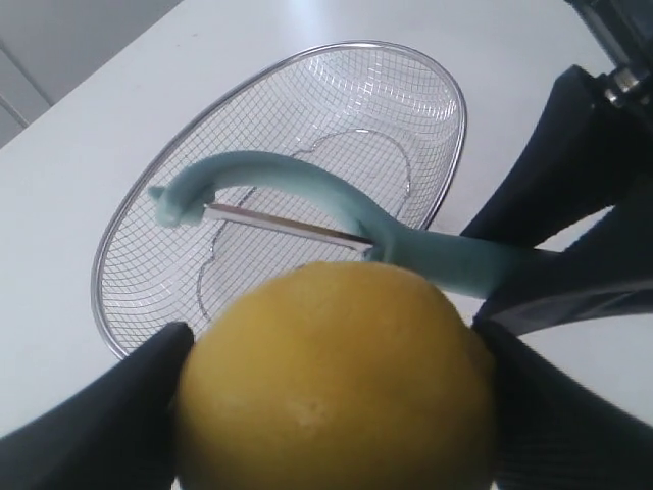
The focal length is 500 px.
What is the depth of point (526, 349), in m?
0.099
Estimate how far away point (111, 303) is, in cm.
33.0
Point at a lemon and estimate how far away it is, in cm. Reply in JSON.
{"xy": [341, 378], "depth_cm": 8.0}
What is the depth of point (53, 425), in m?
0.075
